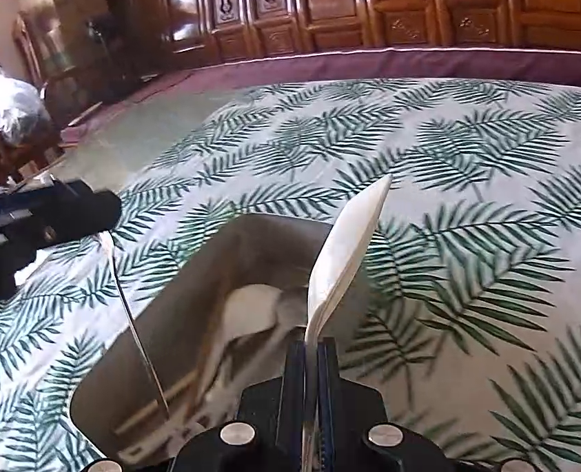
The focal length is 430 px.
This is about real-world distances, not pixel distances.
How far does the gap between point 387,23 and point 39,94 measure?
149.8 cm

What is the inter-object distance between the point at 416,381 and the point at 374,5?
124.6 cm

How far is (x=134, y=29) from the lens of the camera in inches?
70.34

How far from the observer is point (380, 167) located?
43.4cm

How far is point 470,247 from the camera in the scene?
309 millimetres

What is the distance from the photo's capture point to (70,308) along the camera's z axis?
1.292ft

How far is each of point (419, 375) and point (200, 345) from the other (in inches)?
6.24

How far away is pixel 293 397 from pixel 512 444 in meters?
0.17

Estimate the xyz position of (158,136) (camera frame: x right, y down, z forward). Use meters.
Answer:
(-0.237, -0.180, 0.725)

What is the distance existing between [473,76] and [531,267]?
0.74 m

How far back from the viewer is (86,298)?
1.311ft

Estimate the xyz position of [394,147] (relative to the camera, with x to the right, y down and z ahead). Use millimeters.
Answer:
(116, -100, 462)

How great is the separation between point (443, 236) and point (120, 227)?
1.219 feet

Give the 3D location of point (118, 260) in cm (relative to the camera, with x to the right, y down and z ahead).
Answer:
(-18.7, 2.6, 43.6)

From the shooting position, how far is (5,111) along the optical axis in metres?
1.57

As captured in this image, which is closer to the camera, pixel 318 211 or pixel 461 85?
pixel 318 211

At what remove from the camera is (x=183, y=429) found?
24.7 centimetres

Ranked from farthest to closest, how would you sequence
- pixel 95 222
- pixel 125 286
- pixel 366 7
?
pixel 366 7
pixel 125 286
pixel 95 222

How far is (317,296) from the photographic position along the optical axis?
12.7 cm

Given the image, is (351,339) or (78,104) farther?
(78,104)

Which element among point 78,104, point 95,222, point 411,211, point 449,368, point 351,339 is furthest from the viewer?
point 78,104

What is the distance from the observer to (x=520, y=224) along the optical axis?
0.31 m

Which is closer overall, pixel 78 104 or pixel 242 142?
pixel 242 142
